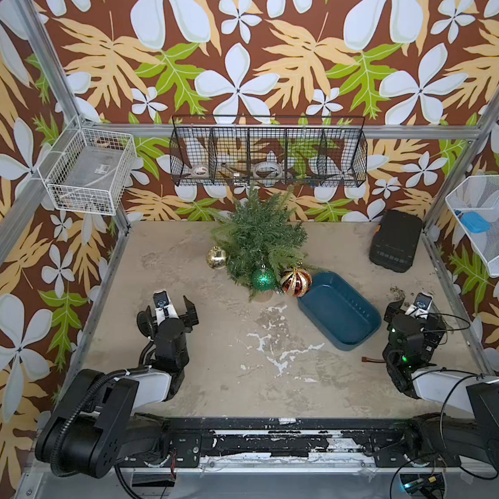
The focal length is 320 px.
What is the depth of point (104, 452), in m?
0.423
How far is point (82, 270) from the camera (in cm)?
99.8
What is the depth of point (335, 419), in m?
0.818
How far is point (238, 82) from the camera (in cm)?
86.1
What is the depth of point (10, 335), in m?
0.696
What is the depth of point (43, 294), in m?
0.807
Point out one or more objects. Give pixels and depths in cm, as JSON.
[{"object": "blue object in basket", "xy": [474, 221], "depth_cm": 87.7}, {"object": "black base rail", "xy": [191, 442], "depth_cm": 76.3}, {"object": "white wire square basket", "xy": [90, 170], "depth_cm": 87.5}, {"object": "black plastic case", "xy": [395, 238], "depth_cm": 115.0}, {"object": "aluminium corner frame post", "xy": [22, 202], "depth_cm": 70.7}]
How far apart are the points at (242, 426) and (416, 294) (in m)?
0.680
